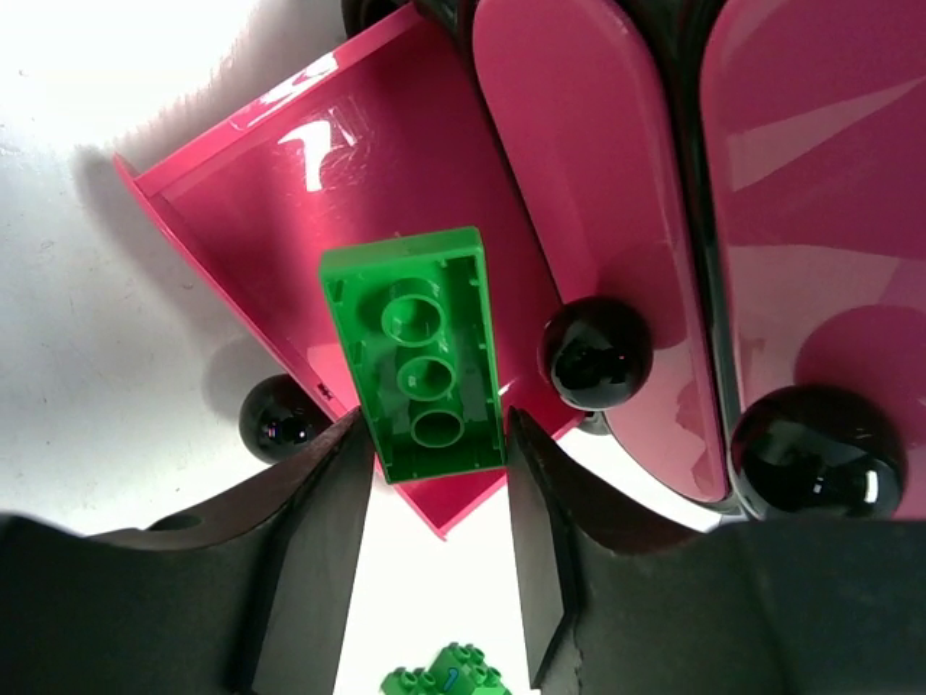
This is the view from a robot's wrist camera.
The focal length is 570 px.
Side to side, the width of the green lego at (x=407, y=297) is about 3.0 cm.
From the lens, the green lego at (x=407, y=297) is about 10.8 cm away.
